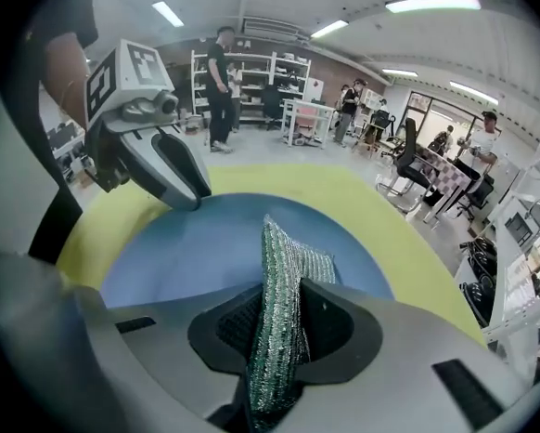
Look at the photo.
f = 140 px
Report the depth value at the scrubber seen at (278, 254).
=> about 10.5 cm
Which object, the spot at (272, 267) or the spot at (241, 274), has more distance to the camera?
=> the spot at (241, 274)
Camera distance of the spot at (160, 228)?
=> about 12.8 cm
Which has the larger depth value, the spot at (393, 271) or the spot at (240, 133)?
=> the spot at (240, 133)
